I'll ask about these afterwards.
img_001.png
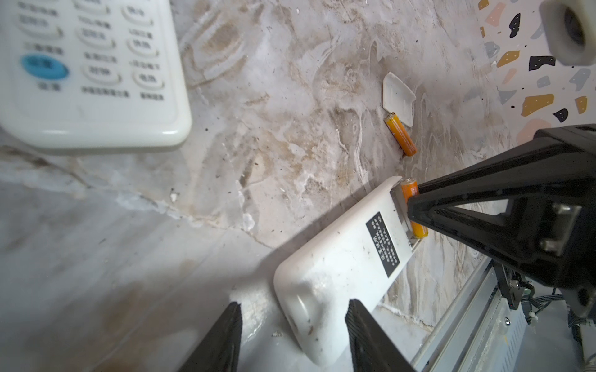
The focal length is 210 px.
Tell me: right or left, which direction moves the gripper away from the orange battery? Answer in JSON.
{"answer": "left"}
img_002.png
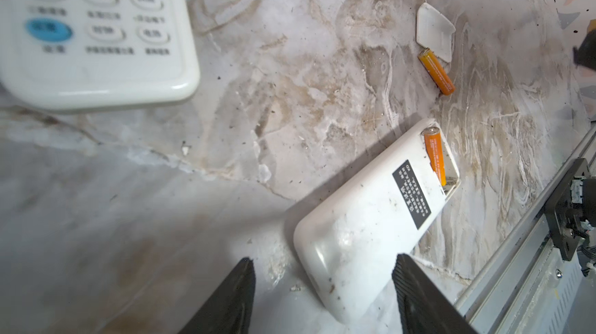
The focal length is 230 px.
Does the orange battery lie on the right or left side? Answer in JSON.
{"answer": "right"}
